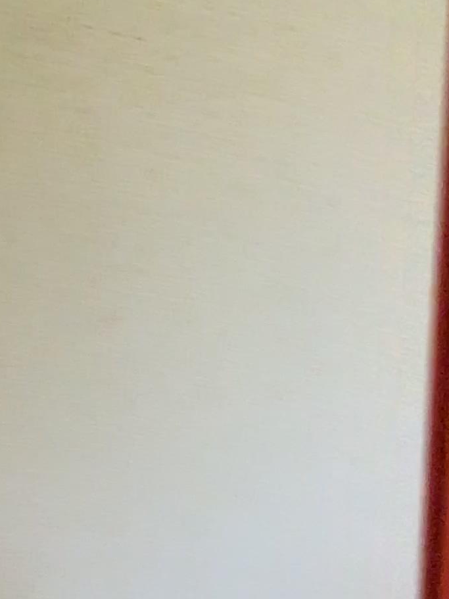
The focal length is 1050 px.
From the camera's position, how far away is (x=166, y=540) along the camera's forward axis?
1.48 metres

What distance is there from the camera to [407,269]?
1.45 meters

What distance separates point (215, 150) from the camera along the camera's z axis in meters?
1.31

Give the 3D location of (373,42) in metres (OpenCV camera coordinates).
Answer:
(0.19, -0.32, 1.32)

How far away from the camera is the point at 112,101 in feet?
4.11

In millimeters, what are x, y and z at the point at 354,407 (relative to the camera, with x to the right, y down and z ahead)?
(186, 156, 1509)

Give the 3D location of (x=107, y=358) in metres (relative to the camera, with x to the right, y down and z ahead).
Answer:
(-0.15, 0.08, 1.36)

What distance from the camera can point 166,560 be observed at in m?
1.50

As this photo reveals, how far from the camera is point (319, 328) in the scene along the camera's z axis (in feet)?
4.74

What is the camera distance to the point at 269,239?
1.38 meters

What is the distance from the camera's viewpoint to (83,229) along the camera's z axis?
51.0 inches

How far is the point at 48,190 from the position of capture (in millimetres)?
1265
